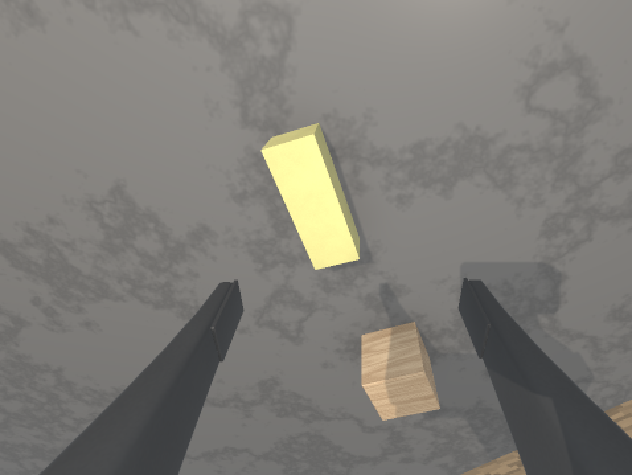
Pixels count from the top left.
1. which is nearer, the block near 314,195 or the cube near 398,372
the block
2. How far away from the viewer does the spot at pixel 491,258 sit?
approx. 10.6 inches
3. How far is it from the spot at pixel 592,348 over to the block near 314,195?
approx. 13.3 inches
4. What depth does the camera see the spot at pixel 378,445 at?
approx. 17.7 inches
5. In terms of depth, which comes first from the camera: the spot at pixel 52,431 or the spot at pixel 163,211?
the spot at pixel 163,211
